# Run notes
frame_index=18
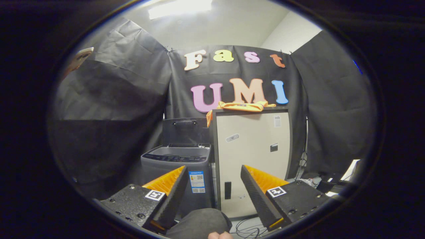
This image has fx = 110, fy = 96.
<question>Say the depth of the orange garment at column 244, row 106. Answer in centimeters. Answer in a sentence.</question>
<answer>Looking through the camera, the orange garment at column 244, row 106 is about 40.7 centimetres away.</answer>
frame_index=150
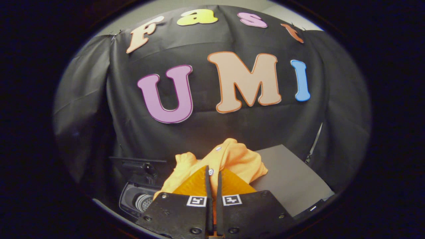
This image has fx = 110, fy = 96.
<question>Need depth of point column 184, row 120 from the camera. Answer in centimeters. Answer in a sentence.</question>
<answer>The picture puts point column 184, row 120 at a depth of 49.5 centimetres.</answer>
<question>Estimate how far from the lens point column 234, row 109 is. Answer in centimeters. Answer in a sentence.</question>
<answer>Looking through the camera, point column 234, row 109 is about 46.4 centimetres away.</answer>
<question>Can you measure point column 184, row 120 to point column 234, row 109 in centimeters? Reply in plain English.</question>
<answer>Straight-line distance, point column 184, row 120 to point column 234, row 109: 23.7 centimetres.</answer>
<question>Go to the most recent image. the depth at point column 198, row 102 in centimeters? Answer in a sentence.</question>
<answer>Relative to the camera, point column 198, row 102 sits at a depth of 45.5 centimetres.</answer>
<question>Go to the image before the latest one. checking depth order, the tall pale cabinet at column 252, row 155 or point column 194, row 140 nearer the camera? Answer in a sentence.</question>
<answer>Between the tall pale cabinet at column 252, row 155 and point column 194, row 140, the one more in the foreground is the tall pale cabinet at column 252, row 155.</answer>
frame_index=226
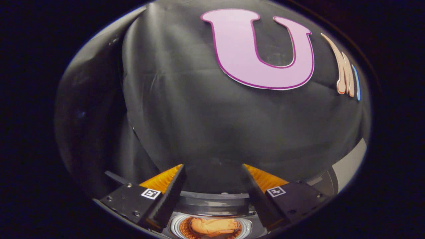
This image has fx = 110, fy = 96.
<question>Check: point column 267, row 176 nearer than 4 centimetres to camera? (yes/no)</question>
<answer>No.</answer>
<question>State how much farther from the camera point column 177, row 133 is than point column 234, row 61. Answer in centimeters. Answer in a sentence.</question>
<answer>The depth gap between point column 234, row 61 and the farther point column 177, row 133 is 11.1 centimetres.</answer>
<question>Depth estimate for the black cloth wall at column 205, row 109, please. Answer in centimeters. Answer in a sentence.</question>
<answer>The picture puts the black cloth wall at column 205, row 109 at a depth of 31.8 centimetres.</answer>
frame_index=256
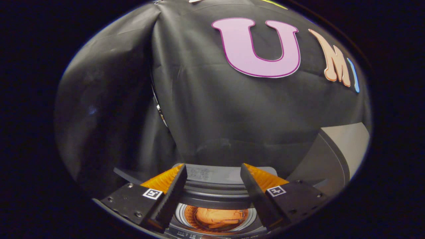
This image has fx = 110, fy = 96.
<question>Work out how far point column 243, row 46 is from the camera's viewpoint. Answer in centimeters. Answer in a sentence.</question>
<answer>The camera sees point column 243, row 46 at a depth of 18.7 centimetres.</answer>
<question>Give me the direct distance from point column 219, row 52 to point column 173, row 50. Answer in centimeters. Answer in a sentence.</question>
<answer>The direct distance between point column 219, row 52 and point column 173, row 50 works out to 12.9 centimetres.</answer>
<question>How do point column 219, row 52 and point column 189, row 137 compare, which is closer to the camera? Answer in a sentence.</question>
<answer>Of point column 219, row 52 and point column 189, row 137, the shallower in depth is point column 219, row 52.</answer>
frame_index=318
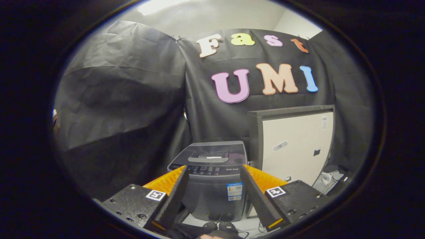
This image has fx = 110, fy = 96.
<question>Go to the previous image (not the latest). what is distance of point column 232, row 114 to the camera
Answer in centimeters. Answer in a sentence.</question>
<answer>Point column 232, row 114 lies at roughly 30.2 centimetres from the camera.</answer>
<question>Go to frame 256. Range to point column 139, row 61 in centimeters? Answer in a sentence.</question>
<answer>From the lens, point column 139, row 61 is about 19.6 centimetres away.</answer>
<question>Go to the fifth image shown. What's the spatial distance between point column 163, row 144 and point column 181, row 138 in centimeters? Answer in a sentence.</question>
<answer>Measured point to point, point column 163, row 144 and point column 181, row 138 are 7.0 centimetres apart.</answer>
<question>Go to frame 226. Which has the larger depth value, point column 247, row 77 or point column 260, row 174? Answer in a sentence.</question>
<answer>Given point column 247, row 77 and point column 260, row 174, the farther one from the lens is point column 247, row 77.</answer>
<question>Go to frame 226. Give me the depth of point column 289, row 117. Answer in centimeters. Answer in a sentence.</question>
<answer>By my estimate, point column 289, row 117 is 28.0 centimetres from the camera.</answer>
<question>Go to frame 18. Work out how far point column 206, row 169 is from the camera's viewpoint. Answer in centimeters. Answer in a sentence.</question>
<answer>Seen from the camera, point column 206, row 169 lies at a depth of 45.6 centimetres.</answer>
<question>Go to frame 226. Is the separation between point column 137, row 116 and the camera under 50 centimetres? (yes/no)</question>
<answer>Yes.</answer>
